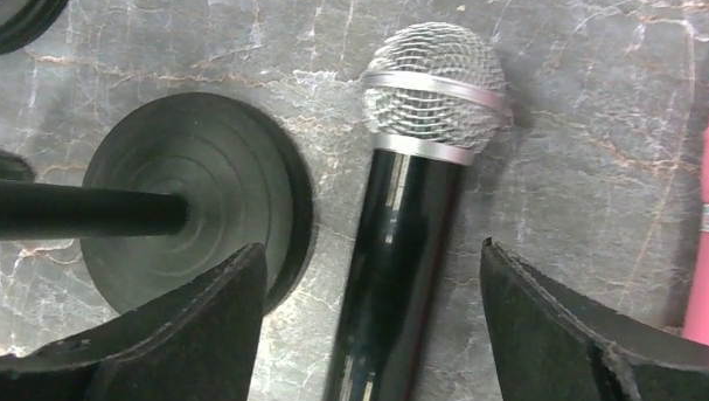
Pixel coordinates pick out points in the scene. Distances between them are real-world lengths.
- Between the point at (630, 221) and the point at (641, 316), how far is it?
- Approximately 3.5 cm.
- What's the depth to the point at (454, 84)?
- Approximately 16.1 cm.
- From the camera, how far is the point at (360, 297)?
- Approximately 17.6 cm.
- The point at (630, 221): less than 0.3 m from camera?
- Yes.
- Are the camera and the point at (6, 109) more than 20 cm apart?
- Yes.
